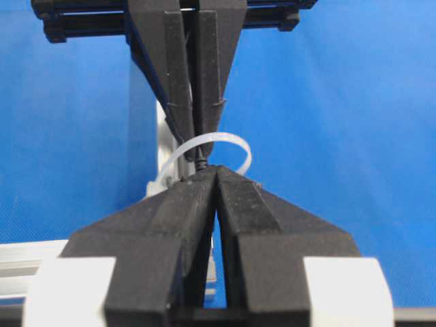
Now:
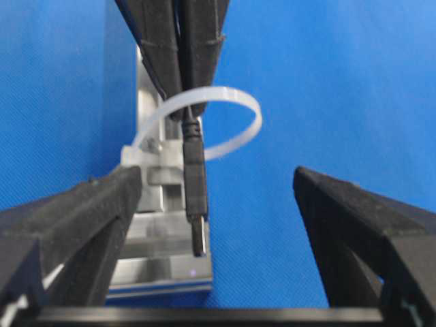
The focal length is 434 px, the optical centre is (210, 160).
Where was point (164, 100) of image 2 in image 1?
[181, 144]
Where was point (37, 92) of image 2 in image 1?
[75, 150]
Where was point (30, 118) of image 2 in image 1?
[71, 168]
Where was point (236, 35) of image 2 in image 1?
[231, 106]
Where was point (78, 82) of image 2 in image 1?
[108, 142]
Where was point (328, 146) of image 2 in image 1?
[305, 189]
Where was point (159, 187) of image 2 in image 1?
hidden
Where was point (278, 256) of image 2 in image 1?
hidden
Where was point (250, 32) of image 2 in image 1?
[242, 104]
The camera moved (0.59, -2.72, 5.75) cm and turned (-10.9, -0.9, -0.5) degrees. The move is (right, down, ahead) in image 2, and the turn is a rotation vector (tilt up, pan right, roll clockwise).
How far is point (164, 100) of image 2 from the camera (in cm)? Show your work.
Same point in image 1: (181, 144)
Lens distortion: small
Corrected for the turn = (181, 144) rotated by (10.9, 0.9, 0.5) degrees = (188, 60)
Parallax in y = 60 - 100 = -40 px
Pixels from centre = 60 - 160 = -100 px
Depth = (focal length · move down - pixels from centre · move ahead) / parallax = (434 · (-2.72) - (-100) · 5.75) / (-40) = (-1180.48 - (-575)) / (-40) = -605.48 / (-40) = 15.1 cm
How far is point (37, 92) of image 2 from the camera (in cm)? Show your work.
Same point in image 1: (75, 150)
Lens distortion: small
Corrected for the turn = (75, 150) rotated by (10.9, 0.9, 0.5) degrees = (80, 65)
Parallax in x = 80 - 37 = 43 px
Pixels from centre = 80 - 210 = -130 px
Depth = (focal length · move right - pixels from centre · move ahead) / parallax = (434 · 0.59 - (-130) · 5.75) / 43 = (256.06 - (-747.5)) / 43 = 1003.56 / 43 = 23.3 cm
